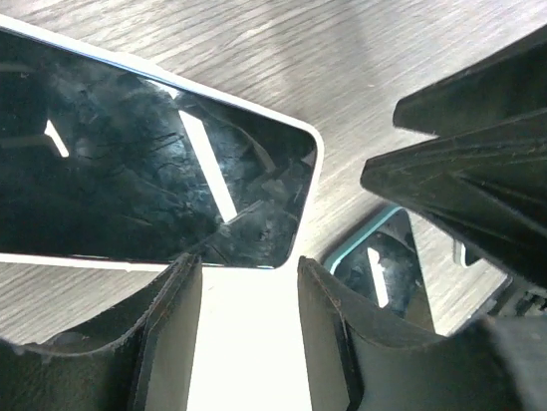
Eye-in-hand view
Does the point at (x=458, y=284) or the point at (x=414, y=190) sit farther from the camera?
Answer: The point at (x=458, y=284), it's more distant.
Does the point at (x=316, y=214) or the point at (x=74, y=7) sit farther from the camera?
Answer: The point at (x=316, y=214), it's more distant.
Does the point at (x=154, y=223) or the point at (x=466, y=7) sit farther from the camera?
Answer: The point at (x=466, y=7), it's more distant.
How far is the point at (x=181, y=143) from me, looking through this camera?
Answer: It's roughly 15.1 cm from the lens.
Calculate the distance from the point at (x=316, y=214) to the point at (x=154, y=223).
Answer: It's about 9.5 cm.
